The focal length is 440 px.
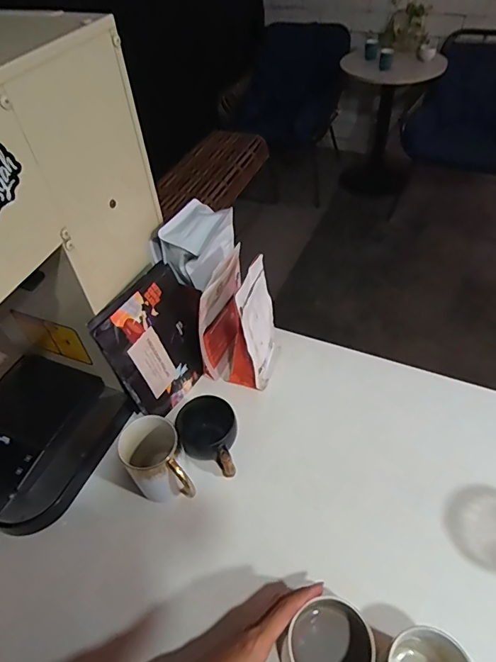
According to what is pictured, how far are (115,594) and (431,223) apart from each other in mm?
2109

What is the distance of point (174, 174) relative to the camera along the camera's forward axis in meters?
1.926

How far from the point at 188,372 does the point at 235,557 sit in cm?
25.8

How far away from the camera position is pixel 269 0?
2.196 meters

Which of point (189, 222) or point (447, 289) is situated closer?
point (189, 222)

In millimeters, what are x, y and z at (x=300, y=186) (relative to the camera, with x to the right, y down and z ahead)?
(276, -768, 2320)

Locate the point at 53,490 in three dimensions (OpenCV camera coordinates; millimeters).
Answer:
(-247, 202, 556)

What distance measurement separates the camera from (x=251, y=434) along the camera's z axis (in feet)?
2.311

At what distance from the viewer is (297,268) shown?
6.716 feet

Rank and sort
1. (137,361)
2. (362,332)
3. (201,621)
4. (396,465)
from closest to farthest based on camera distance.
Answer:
(201,621) → (137,361) → (396,465) → (362,332)

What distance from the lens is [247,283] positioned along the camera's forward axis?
1.849 feet

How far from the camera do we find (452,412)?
666 mm

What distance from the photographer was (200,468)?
1.908 ft

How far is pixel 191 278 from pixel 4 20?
0.333 metres

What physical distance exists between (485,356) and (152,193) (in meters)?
1.483

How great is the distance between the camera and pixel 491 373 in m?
1.549

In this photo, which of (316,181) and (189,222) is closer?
(189,222)

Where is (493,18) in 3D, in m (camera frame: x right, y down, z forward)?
(1.096, -1.397, 1.953)

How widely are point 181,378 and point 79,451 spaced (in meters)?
0.167

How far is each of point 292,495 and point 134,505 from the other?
0.203 metres

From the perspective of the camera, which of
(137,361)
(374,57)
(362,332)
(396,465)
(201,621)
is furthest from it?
(374,57)

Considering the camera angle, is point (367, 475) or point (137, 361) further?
point (367, 475)

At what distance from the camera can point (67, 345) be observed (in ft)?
1.944
